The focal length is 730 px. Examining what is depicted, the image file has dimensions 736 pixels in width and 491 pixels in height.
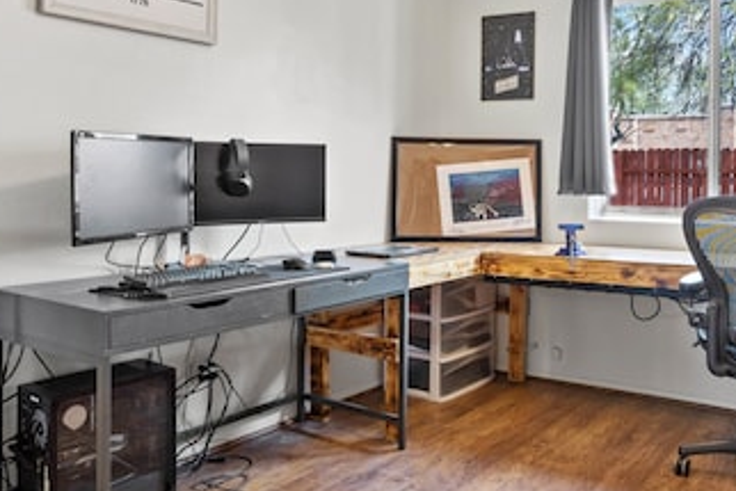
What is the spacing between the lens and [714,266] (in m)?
2.51

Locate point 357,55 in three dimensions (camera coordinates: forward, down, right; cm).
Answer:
(383, -102, -5)

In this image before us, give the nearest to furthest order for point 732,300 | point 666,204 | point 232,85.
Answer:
point 732,300 < point 232,85 < point 666,204

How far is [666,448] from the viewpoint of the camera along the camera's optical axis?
3107 millimetres

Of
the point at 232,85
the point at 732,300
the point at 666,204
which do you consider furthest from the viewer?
the point at 666,204

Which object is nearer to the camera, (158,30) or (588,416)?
(158,30)

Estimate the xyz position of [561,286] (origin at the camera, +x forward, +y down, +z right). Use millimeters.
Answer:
(3625, 203, 982)

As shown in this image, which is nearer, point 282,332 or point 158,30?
point 158,30

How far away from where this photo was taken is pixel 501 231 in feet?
13.4

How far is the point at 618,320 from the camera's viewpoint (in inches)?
153

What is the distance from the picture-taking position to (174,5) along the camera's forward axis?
9.52 feet

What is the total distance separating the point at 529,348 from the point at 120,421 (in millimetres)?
2399

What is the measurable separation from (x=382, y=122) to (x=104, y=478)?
2448mm

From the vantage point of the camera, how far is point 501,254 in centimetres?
368

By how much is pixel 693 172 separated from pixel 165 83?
105 inches

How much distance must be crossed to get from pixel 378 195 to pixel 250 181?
47.3 inches

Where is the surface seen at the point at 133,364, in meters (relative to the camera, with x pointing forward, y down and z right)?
(2.76, 0.41, -0.83)

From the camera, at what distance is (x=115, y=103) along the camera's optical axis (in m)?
2.77

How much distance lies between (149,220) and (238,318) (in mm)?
486

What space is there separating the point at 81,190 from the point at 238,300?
60cm

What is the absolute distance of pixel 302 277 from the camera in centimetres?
269

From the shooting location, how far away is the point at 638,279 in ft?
10.6
